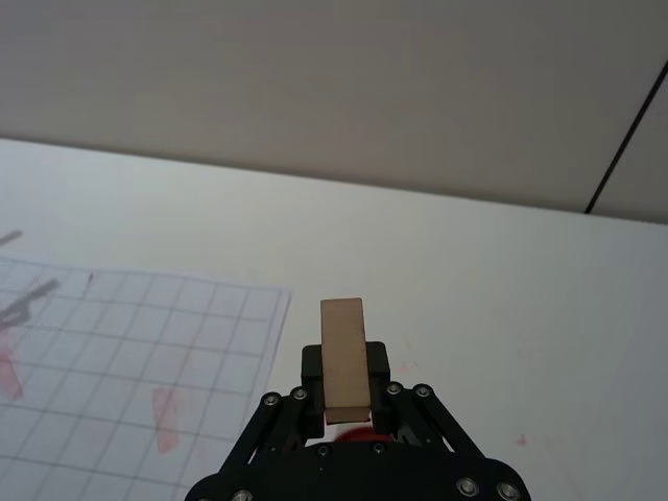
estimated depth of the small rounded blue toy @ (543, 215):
Not visible.
distance camera to the point at (223, 38):
34 cm.
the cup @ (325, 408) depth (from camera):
Not in this picture.
pixel of the paper:
(126, 365)
